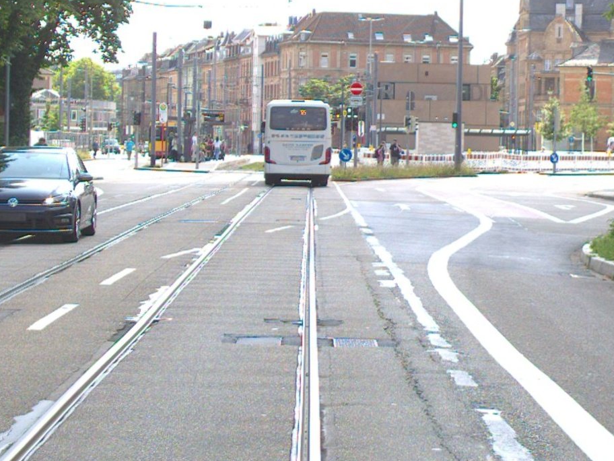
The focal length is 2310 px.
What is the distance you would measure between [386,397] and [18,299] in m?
8.72

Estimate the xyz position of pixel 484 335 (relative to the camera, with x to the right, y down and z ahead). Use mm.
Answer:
(1508, 886, 19613)

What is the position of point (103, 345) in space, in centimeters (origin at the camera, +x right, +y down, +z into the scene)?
(-155, 87, 1763)

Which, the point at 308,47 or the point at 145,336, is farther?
the point at 308,47

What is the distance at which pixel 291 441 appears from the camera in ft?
39.8

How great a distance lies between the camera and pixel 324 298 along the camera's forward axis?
77.8ft

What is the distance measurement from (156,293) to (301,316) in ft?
9.97

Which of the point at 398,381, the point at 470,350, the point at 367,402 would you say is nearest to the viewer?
the point at 367,402

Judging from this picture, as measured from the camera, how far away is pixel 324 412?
1379 centimetres

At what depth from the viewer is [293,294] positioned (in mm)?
23772

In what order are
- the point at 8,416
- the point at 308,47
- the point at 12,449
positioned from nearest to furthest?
the point at 12,449 < the point at 8,416 < the point at 308,47

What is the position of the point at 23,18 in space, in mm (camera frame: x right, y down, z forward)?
(-9353, -6955, 76199)

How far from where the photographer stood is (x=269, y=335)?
18906 millimetres

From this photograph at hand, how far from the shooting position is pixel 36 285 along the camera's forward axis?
2445cm

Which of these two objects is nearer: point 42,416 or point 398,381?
point 42,416

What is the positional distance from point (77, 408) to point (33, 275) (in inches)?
482

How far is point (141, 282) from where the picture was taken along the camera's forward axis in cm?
2490

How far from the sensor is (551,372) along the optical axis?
54.1 feet

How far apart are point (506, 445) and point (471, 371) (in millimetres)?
4113

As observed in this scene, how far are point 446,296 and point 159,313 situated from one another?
13.2 ft

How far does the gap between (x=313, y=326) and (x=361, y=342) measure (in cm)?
142

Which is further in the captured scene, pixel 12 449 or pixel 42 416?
pixel 42 416

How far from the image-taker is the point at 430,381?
15423 millimetres
